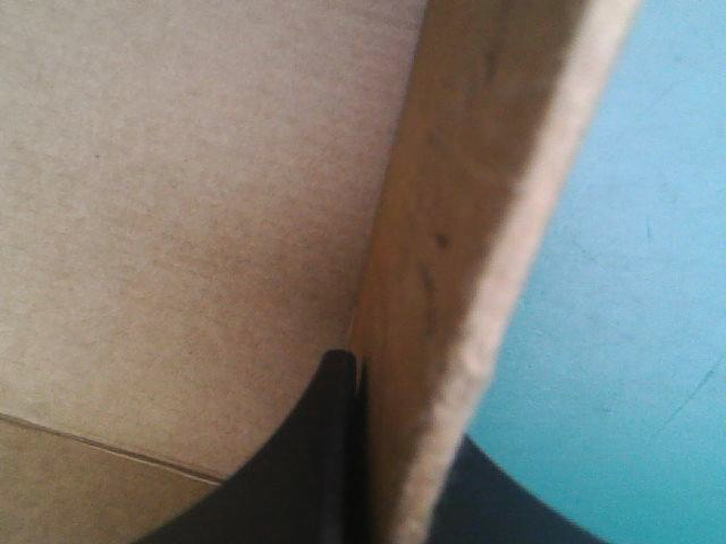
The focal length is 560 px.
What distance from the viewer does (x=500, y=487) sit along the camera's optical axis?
7.2cm

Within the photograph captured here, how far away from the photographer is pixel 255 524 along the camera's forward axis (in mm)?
62

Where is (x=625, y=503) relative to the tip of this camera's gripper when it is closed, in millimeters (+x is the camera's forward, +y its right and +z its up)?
(79, 92, -60)

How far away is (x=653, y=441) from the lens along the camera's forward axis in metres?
0.196

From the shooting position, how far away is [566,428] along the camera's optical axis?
19.9 centimetres

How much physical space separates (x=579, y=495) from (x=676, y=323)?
71 mm

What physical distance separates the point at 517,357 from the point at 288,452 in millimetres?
132

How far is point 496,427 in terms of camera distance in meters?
0.201

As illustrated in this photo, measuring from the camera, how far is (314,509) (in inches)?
2.59

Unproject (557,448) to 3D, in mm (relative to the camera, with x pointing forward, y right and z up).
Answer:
(200, 69, -72)

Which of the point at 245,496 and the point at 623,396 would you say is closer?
the point at 245,496

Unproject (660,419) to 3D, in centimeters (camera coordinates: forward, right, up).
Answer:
(19.5, 10.3, -6.0)

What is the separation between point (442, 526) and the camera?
0.062 m

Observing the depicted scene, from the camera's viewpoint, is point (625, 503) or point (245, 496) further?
point (625, 503)

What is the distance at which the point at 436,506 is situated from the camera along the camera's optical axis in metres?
0.067

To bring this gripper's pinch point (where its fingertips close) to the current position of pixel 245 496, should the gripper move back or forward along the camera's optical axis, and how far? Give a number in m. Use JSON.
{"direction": "back", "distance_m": 0.054}

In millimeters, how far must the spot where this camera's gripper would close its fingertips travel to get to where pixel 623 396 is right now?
116

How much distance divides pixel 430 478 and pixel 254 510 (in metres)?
0.023

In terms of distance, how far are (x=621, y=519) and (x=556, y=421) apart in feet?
0.144

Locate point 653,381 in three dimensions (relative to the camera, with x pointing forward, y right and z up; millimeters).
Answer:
(192, 99, -46)

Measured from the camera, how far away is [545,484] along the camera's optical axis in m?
0.203

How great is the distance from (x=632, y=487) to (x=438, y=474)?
0.530ft

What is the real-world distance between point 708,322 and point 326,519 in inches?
6.75
